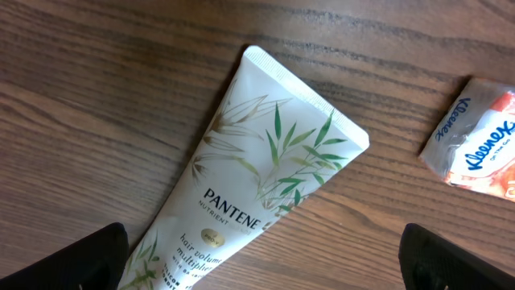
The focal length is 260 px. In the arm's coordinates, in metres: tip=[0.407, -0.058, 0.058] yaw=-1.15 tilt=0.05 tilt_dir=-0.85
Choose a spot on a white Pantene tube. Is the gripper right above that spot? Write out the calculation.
White Pantene tube: pixel (279, 142)
Where the gripper would land: (253, 186)
Offset right in the picture ≈ 0.013 m
Offset up in the picture ≈ 0.018 m
Picture right, in the arm's axes = (cos(yaw), sin(yaw)) = (cos(-1.15), sin(-1.15)) = (0.408, -0.913)
Picture up, in the arm's axes = (-sin(yaw), cos(yaw)) = (0.913, 0.408)
Move = offset right × picture right + offset up × picture up = 0.013 × (0.408, -0.913) + 0.018 × (0.913, 0.408) = (0.022, -0.005) m
Goal = tip + move = (0.407, -0.058) + (0.022, -0.005) = (0.429, -0.063) m
Distance to move = √(0.022² + (-0.005)²) = 0.023 m
Lined up (within 0.02 m)? 0.023 ≥ 0.02, so no
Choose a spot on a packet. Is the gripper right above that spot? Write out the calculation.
Packet: pixel (467, 154)
Where the gripper would land: (253, 186)
Offset right in the picture ≈ 0.106 m
Offset up in the picture ≈ 0.013 m
Picture right, in the arm's axes = (cos(yaw), sin(yaw)) = (cos(-1.15), sin(-1.15)) = (0.408, -0.913)
Picture up, in the arm's axes = (-sin(yaw), cos(yaw)) = (0.913, 0.408)
Move = offset right × picture right + offset up × picture up = 0.106 × (0.408, -0.913) + 0.013 × (0.913, 0.408) = (0.055, -0.091) m
Goal = tip + move = (0.407, -0.058) + (0.055, -0.091) = (0.462, -0.149) m
Distance to move = √(0.055² + (-0.091)²) = 0.106 m
Lined up (within 0.02 m)? 0.106 ≥ 0.02, so no
